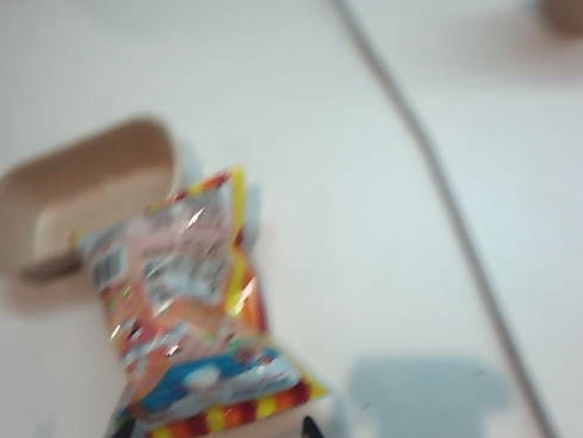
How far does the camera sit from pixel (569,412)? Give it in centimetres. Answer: 30.9 centimetres
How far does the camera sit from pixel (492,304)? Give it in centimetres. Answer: 34.9 centimetres
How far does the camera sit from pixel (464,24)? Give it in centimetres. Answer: 47.2 centimetres
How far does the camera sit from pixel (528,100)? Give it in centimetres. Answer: 41.5 centimetres
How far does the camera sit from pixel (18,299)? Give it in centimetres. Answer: 48.5 centimetres
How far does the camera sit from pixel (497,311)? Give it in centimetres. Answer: 34.6 centimetres
